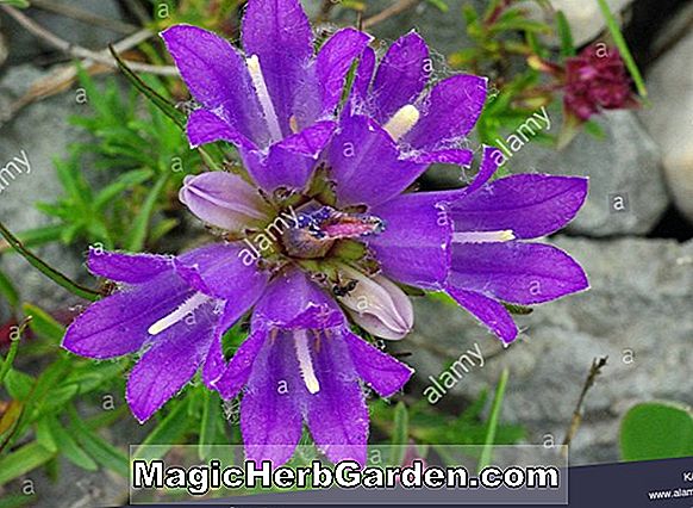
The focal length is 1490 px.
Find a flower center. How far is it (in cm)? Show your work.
Position in the image: (326, 230)
Endpoints: (282, 240), (381, 220)
Size in the image = sqrt((381 - 282)^2 + (240 - 220)^2) = 101 px
Actual size ≈ 1.7 cm
Depth = focal length * actual size / size in the image = 1490 * 1.7 / 101 = 25.1 cm
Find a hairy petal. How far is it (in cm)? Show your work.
Position in the image: (516, 271)
Endpoints: (453, 265), (586, 278)
Size in the image = sqrt((586 - 453)^2 + (278 - 265)^2) = 134 px
Actual size ≈ 2.3 cm
Depth = focal length * actual size / size in the image = 1490 * 2.3 / 134 = 25.6 cm
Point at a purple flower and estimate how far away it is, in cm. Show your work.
Position in the image: (166, 318)
Endpoints: (80, 354), (256, 271)
Size in the image = sqrt((256 - 80)^2 + (354 - 271)^2) = 195 px
Actual size ≈ 3.3 cm
Depth = focal length * actual size / size in the image = 1490 * 3.3 / 195 = 25.2 cm
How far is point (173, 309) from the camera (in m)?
0.255
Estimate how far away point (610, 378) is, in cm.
39.0
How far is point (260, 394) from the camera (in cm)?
25.6
